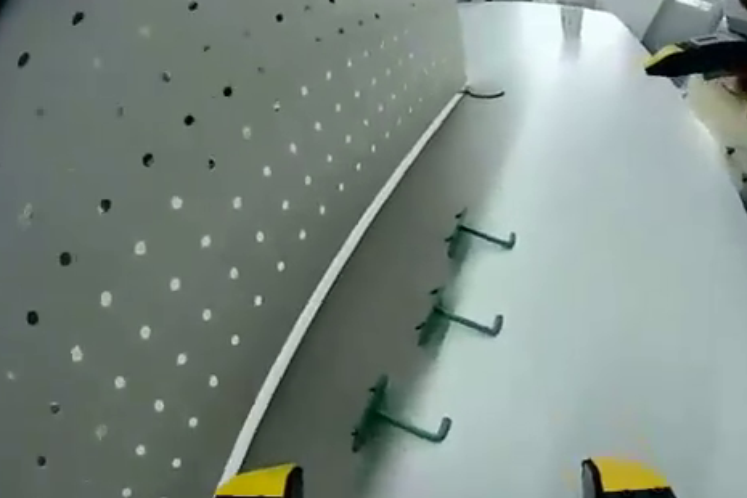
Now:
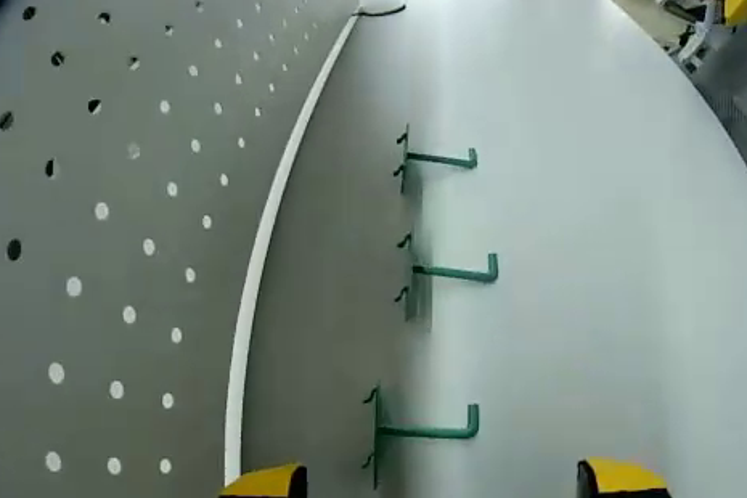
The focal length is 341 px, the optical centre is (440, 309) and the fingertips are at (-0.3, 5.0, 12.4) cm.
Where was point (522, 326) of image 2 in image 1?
[506, 374]
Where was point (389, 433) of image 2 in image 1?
[380, 418]
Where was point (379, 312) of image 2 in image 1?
[401, 332]
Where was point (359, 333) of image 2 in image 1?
[383, 343]
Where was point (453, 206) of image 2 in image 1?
[485, 275]
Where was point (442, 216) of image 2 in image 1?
[473, 280]
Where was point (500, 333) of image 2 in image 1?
[487, 373]
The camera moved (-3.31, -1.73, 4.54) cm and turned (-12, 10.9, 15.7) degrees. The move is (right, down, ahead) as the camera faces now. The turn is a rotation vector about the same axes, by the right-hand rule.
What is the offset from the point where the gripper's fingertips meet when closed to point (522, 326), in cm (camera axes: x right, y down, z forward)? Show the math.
In image 1: (506, 374)
Lens distortion: small
Without the rotation = (506, 374) rotated by (12, -10.9, -15.7) degrees = (445, 291)
Parallax in x = 445 - 522 = -77 px
Pixels from centre = 445 - 440 = 5 px
Depth = (focal length * move right - pixels from centre * move ahead) / parallax = (341 * (-3.31) - 5 * 4.54) / (-77) = (-1128.71 - 22.7) / (-77) = -1151.41 / (-77) = 15.0 cm
Right of the camera = (x - centre x) * depth / focal length = (522 - 440) * 15.0 / 341 = 3.6 cm
Down from the camera = (y - centre y) * depth / focal length = (326 - 309) * 15.0 / 341 = 0.7 cm
Offset = (right, down, depth) - fingertips = (3.6, 0.7, 15.0) - (-0.3, 5.0, 12.4) = (3.9, -4.3, 2.6) cm
Between the fingers? no
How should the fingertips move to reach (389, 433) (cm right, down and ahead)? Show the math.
In image 1: (380, 418)
Lens distortion: small
Without the rotation = (380, 418) rotated by (12, -10.9, -15.7) degrees = (338, 368)
Parallax in y = 368 - 433 = -65 px
Pixels from centre = 368 - 309 = 59 px
Depth = (focal length * move down - pixels from centre * move ahead) / parallax = (341 * (-1.73) - 59 * 4.54) / (-65) = (-589.93 - 267.86) / (-65) = -857.79 / (-65) = 13.2 cm
Right of the camera ≈ -2.1 cm
Down from the camera ≈ 5.1 cm
Offset = (right, down, depth) - fingertips = (-2.1, 5.1, 13.2) - (-0.3, 5.0, 12.4) = (-1.8, 0.1, 0.8) cm
Between the fingers? maybe
